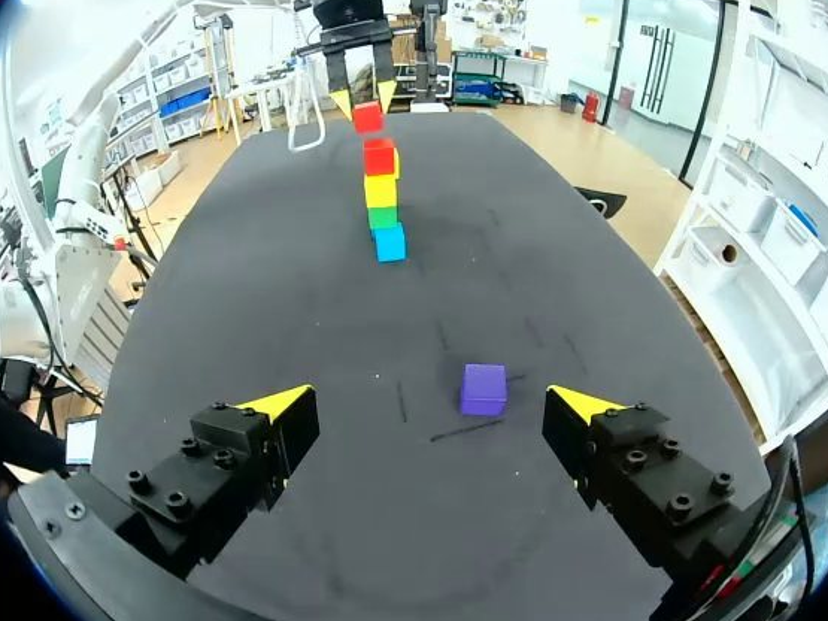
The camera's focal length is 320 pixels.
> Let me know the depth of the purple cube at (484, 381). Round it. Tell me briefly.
That's 21 cm.
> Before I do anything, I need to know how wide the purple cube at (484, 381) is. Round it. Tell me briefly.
Best guess: 3 cm.
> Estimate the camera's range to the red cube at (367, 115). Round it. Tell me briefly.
Maybe 29 cm.
